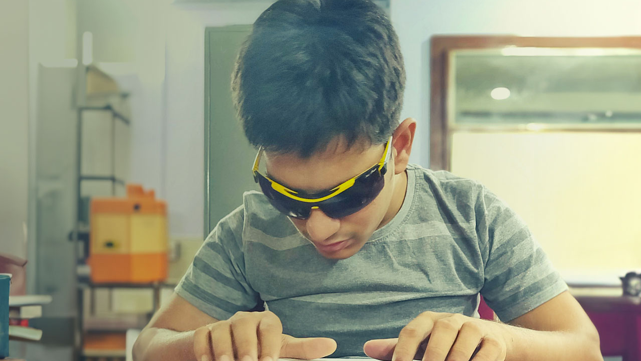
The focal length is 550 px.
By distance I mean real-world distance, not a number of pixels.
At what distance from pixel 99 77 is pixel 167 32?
4.37ft

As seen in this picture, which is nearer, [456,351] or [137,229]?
[456,351]

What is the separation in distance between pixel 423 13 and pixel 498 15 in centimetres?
40

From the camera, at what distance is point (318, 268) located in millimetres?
902

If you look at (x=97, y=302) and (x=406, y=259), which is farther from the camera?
(x=97, y=302)

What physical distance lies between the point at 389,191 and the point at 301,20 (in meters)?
0.26

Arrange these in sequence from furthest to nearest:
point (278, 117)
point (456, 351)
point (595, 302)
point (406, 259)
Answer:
point (595, 302) > point (406, 259) > point (278, 117) > point (456, 351)

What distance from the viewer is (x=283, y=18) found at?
73 centimetres

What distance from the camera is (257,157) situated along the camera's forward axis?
2.34ft

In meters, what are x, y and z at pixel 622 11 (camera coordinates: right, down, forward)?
(1.56, -0.87, 2.84)

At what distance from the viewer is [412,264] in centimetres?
89

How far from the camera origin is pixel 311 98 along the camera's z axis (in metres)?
0.66

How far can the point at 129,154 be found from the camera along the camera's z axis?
2.76m

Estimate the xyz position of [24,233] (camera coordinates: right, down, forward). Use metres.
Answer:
(-1.00, 0.18, 1.90)

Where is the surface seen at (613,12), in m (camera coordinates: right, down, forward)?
(1.52, -0.86, 2.84)

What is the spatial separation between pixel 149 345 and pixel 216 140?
44 centimetres

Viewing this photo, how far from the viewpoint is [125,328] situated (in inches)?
101

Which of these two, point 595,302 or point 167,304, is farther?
point 595,302

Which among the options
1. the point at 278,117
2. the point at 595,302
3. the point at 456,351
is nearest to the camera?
the point at 456,351

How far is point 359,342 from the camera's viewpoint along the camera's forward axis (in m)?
0.87

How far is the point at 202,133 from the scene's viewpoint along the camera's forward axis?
1131mm

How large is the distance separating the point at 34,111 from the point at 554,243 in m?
2.73

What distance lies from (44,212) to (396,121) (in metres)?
2.55
